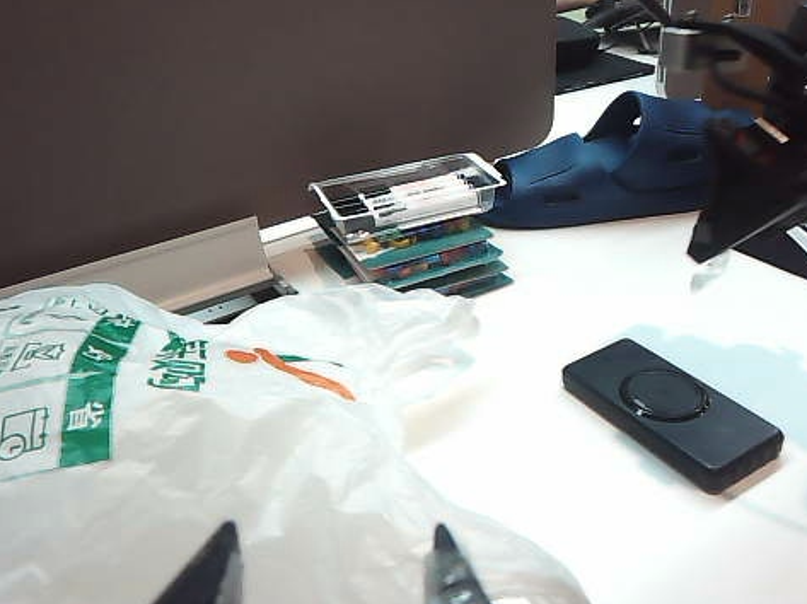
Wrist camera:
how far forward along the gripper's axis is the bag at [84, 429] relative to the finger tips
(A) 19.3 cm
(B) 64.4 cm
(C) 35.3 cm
(A) 19.3 cm
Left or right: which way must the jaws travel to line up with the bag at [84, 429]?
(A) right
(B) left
(B) left
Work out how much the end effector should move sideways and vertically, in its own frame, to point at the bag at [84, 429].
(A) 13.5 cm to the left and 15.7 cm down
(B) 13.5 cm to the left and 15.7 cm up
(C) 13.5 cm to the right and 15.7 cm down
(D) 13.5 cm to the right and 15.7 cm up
(A) 13.5 cm to the left and 15.7 cm down
